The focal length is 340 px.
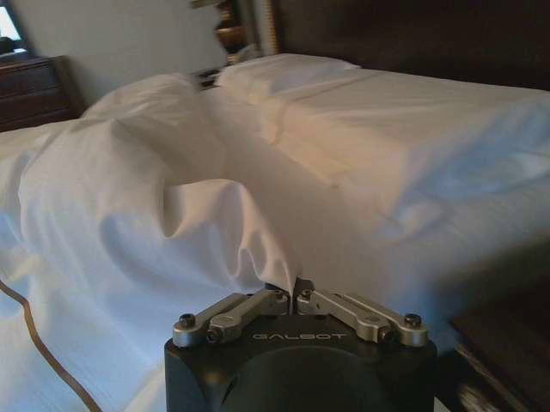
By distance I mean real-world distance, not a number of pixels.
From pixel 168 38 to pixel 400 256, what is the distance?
3.61 metres

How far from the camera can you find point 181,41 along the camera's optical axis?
3401 millimetres

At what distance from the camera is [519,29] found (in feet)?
2.26

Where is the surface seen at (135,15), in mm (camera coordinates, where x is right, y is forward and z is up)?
(-1300, 3185, 1853)

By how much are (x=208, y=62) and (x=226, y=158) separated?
120.74 inches

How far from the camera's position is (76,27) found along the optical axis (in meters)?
3.09

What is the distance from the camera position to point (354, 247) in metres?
0.48

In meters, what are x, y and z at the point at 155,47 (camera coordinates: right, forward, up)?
(-1.167, 3.352, 1.618)

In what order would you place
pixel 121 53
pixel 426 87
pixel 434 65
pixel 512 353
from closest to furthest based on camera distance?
pixel 512 353
pixel 426 87
pixel 434 65
pixel 121 53

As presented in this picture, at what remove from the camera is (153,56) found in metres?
3.38

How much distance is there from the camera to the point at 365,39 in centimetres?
119.1

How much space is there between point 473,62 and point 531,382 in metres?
0.79

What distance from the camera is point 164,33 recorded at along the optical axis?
332.4 cm

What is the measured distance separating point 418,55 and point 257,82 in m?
0.60

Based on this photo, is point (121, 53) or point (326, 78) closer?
point (326, 78)

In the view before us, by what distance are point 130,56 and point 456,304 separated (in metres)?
3.70

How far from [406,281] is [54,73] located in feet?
10.87

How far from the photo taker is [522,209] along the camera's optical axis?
49.5cm

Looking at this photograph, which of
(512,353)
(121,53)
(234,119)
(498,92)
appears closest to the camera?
(512,353)

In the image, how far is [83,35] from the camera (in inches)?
123.19

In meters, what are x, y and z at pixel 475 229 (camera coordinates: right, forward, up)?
(0.290, 0.475, -0.030)

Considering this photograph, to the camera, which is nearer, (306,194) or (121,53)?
(306,194)

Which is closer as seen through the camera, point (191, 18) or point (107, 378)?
point (107, 378)
